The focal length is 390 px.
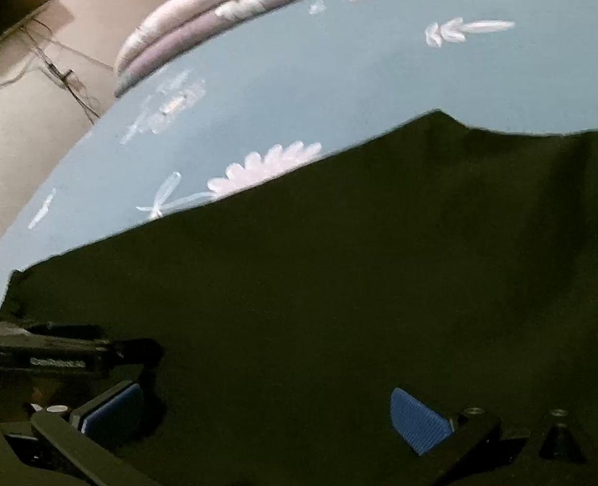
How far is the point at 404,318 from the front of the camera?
0.620 feet

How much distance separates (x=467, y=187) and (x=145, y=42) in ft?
4.643

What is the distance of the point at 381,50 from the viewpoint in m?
0.431

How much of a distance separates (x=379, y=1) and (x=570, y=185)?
0.576 m

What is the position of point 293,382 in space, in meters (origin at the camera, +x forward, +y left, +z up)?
(0.197, 0.003, -0.074)

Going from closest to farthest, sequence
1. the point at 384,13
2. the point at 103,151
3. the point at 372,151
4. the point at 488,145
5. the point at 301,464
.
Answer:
the point at 301,464 < the point at 488,145 < the point at 372,151 < the point at 384,13 < the point at 103,151

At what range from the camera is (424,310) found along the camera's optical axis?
0.186 metres

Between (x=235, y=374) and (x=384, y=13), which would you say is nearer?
(x=235, y=374)

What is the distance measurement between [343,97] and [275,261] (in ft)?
0.735

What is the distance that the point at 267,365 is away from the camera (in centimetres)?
21.1

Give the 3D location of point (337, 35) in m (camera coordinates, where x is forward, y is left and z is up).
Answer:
(0.543, -0.064, 0.326)

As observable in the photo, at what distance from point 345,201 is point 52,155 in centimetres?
188.6

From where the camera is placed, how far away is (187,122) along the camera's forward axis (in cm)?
59.8

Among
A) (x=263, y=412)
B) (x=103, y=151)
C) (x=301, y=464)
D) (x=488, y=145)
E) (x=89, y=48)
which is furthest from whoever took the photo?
(x=89, y=48)

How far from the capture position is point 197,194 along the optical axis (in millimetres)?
404

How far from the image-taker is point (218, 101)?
58.8 cm

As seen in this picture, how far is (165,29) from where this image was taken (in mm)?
1165

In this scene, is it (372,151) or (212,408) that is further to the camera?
(372,151)

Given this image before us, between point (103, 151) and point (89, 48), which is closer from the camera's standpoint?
point (103, 151)

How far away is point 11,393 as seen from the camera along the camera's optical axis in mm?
206

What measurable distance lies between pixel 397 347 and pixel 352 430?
0.150ft

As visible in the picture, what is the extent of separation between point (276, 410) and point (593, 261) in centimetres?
18.1

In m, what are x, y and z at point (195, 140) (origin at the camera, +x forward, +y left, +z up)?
(0.520, 0.142, 0.147)
